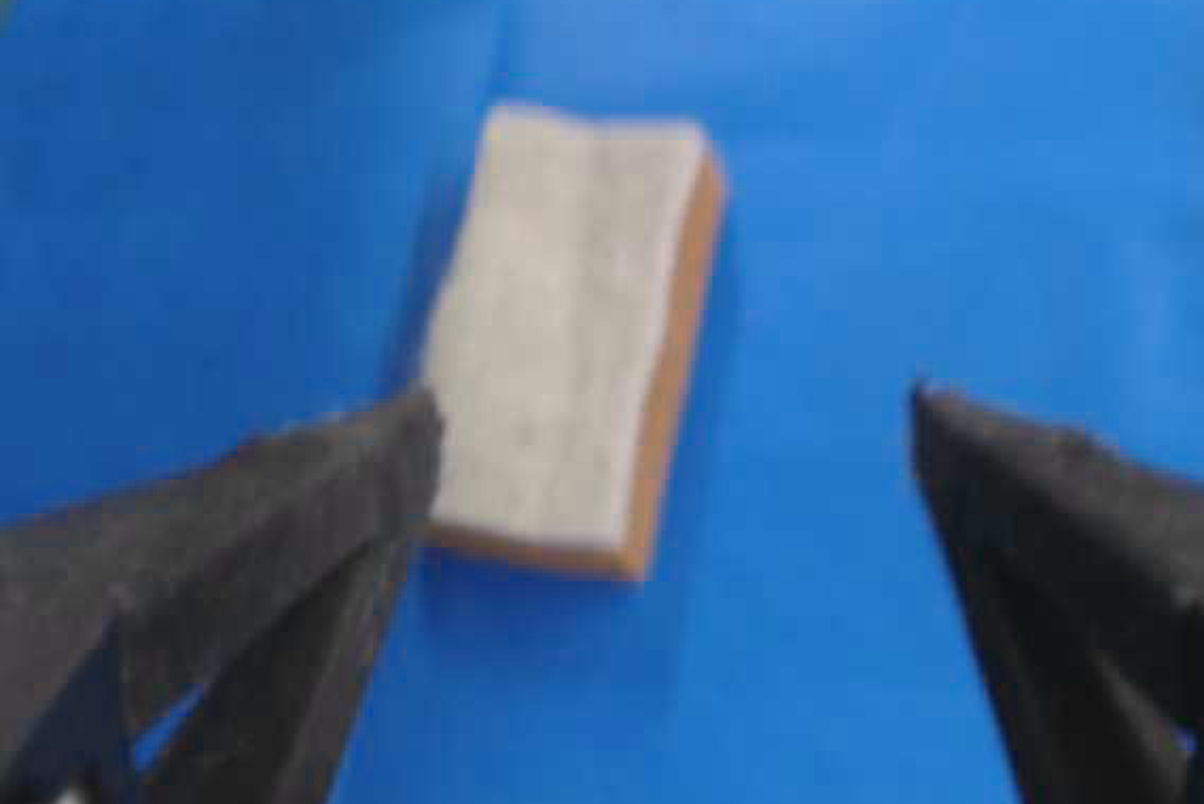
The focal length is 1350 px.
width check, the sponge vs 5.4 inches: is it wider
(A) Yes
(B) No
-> B
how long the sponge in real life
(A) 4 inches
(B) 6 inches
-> A
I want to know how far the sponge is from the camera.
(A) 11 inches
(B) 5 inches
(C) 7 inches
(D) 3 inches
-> A
